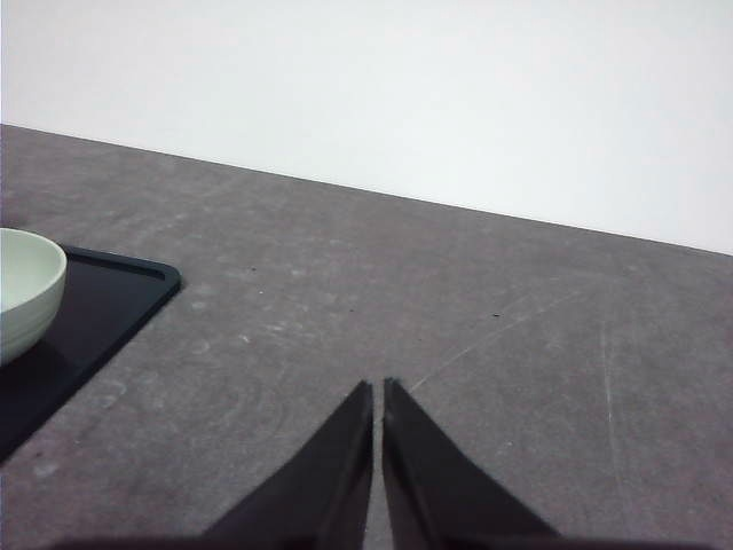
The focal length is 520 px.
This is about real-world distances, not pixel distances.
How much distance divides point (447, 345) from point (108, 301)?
0.864 ft

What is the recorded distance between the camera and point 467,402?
0.36 m

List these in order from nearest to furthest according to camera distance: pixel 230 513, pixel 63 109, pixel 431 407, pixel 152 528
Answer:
pixel 230 513, pixel 152 528, pixel 431 407, pixel 63 109

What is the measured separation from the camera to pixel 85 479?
0.856ft

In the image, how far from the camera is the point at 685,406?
1.275 feet

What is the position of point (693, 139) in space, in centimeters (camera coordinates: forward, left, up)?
(65.9, -40.2, 17.0)

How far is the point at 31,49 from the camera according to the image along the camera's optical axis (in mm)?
719

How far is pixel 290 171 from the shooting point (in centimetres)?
74.6

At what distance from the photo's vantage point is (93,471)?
0.27 metres

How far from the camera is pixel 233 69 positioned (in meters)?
0.70

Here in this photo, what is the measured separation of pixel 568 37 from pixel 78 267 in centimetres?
59.0

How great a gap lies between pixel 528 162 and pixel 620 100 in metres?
0.13

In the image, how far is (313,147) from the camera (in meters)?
0.73

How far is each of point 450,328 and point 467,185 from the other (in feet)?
1.10

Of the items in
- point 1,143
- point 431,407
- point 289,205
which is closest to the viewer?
point 431,407

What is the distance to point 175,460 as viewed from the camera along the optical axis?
0.918 feet

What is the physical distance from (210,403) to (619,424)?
0.896 ft

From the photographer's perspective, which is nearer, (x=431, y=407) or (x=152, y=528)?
(x=152, y=528)

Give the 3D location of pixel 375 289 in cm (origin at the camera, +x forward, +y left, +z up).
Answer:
(48.3, 0.1, -1.5)

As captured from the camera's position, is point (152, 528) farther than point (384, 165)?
No

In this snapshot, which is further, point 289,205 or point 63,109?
point 63,109

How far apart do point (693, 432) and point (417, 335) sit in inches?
8.09

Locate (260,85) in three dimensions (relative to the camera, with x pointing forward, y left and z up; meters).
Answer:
(0.701, 0.156, 0.254)
